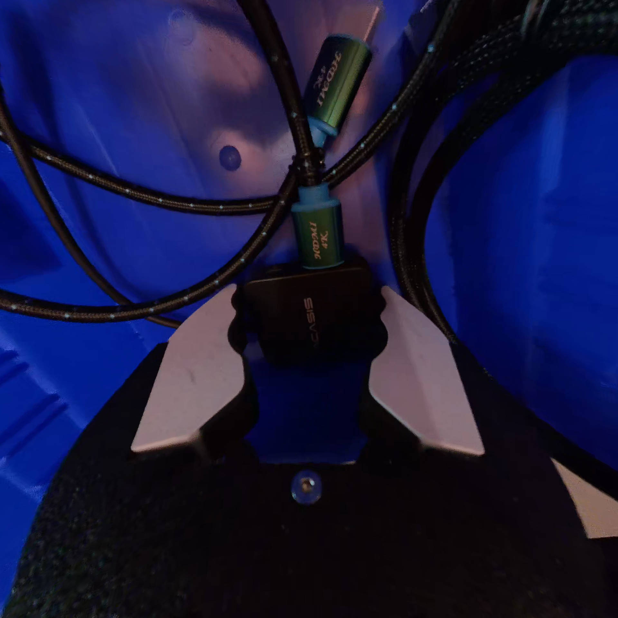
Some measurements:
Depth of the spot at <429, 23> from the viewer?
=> 8.4cm
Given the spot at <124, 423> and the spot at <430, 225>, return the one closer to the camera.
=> the spot at <124, 423>
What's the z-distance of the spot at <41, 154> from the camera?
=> 10.5cm
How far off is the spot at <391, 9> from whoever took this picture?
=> 9.5cm
